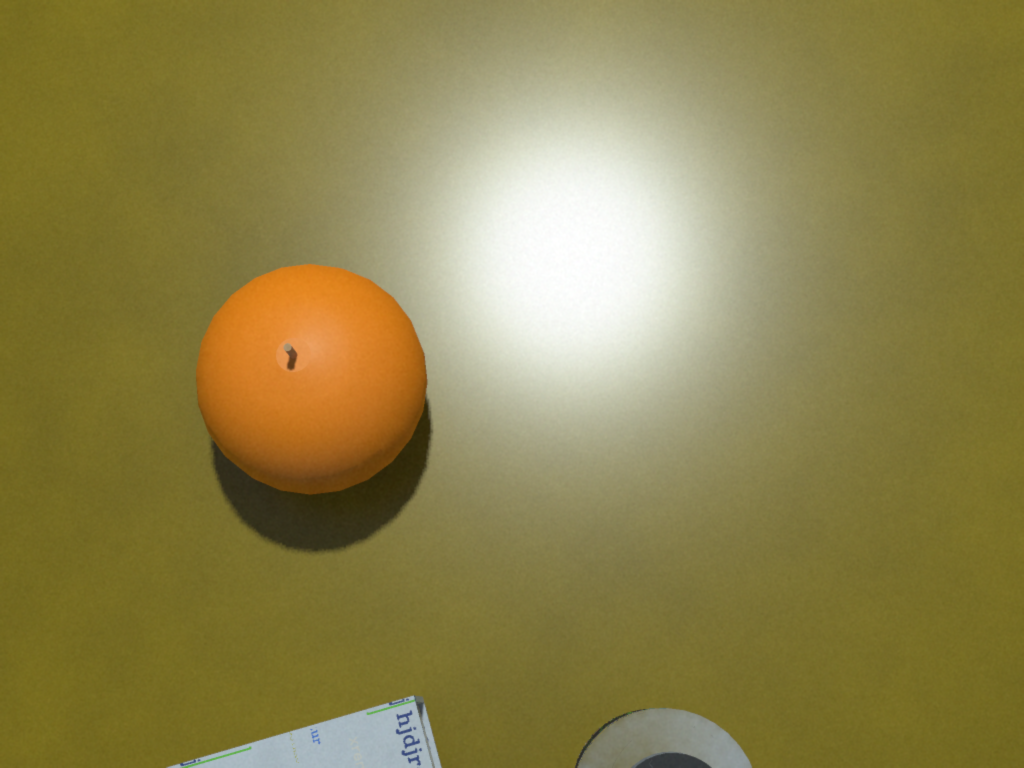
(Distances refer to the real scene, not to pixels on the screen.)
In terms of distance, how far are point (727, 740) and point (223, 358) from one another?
0.192 m

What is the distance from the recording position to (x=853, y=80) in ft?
1.834

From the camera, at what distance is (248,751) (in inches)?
19.20

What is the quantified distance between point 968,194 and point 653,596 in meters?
0.183

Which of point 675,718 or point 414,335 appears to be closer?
point 675,718

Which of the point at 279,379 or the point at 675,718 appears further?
the point at 279,379

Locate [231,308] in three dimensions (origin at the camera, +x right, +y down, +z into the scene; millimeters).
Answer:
(-90, -24, 489)

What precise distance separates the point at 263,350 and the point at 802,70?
0.228m

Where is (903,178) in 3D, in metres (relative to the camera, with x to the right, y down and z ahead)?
(0.141, -0.074, 0.551)

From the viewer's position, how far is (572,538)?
0.528 m

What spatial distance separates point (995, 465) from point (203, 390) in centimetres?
26.9

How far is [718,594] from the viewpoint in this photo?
52.2 cm

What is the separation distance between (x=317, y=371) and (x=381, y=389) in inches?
0.84

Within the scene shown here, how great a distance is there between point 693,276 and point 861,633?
0.448ft

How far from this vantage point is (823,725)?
0.511m

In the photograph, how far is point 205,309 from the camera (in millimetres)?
551

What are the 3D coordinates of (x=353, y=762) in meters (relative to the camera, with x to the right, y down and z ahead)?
(-0.050, 0.120, 0.486)

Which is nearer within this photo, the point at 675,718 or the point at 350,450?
the point at 675,718

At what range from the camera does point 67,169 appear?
56.4 centimetres

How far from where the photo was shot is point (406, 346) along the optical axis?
19.34 inches

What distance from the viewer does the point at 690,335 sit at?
541 mm
